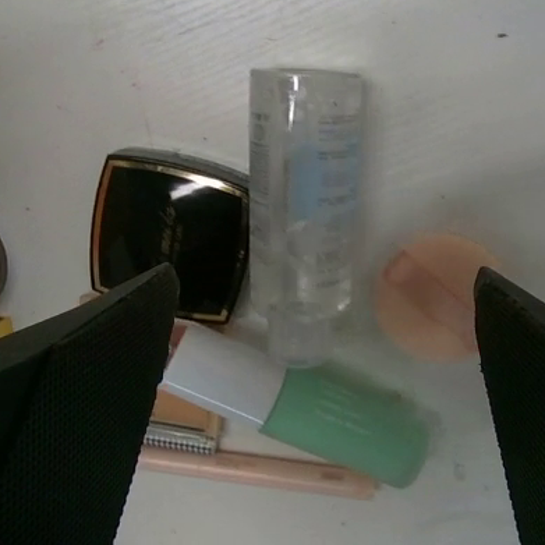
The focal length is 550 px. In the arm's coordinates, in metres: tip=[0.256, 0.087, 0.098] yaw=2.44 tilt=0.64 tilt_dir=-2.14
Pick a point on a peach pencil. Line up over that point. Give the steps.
Peach pencil: pixel (264, 476)
Going straight down, the gripper lands at: (344, 226)
Offset right in the picture ≈ -0.041 m
Offset up in the picture ≈ -0.136 m
Picture right, in the arm's axes = (cos(yaw), sin(yaw)) = (cos(2.44), sin(2.44)) = (-0.764, 0.645)
Picture up, in the arm's axes = (-sin(yaw), cos(yaw)) = (-0.645, -0.764)
Move = offset right · picture right + offset up · picture up = -0.041 · (-0.764, 0.645) + (-0.136) · (-0.645, -0.764) = (0.119, 0.077) m
Goal = tip + move = (0.256, 0.087) + (0.119, 0.077) = (0.375, 0.164) m
Distance to move = √(0.119² + 0.077²) = 0.142 m
Lined up before the move (within 0.02 m)? 0.142 ≥ 0.02, so no
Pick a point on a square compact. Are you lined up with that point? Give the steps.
Square compact: pixel (170, 234)
Going straight down, the gripper lands at: (344, 226)
Offset right in the picture ≈ -0.072 m
Offset up in the picture ≈ -0.010 m
Picture right, in the arm's axes = (cos(yaw), sin(yaw)) = (cos(2.44), sin(2.44)) = (-0.764, 0.645)
Picture up, in the arm's axes = (-sin(yaw), cos(yaw)) = (-0.645, -0.764)
Move = offset right · picture right + offset up · picture up = -0.072 · (-0.764, 0.645) + (-0.010) · (-0.645, -0.764) = (0.061, -0.039) m
Goal = tip + move = (0.256, 0.087) + (0.061, -0.039) = (0.317, 0.048) m
Distance to move = √(0.061² + (-0.039)²) = 0.072 m
Lined up (within 0.02 m)? 0.072 ≥ 0.02, so no
